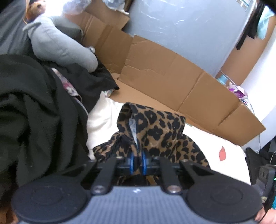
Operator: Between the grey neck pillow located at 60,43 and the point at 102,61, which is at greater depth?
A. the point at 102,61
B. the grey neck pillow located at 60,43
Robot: A. the point at 102,61
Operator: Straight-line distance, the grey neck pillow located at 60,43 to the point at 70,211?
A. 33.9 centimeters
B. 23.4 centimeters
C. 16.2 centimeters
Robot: A. 33.9 centimeters
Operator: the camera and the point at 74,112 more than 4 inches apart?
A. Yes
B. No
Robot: A. Yes
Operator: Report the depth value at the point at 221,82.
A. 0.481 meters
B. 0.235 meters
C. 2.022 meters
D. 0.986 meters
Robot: A. 0.481 meters
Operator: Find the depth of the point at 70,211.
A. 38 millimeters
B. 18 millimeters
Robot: A. 38 millimeters
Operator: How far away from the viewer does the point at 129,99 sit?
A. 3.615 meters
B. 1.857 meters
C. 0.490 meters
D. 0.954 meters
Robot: C. 0.490 meters
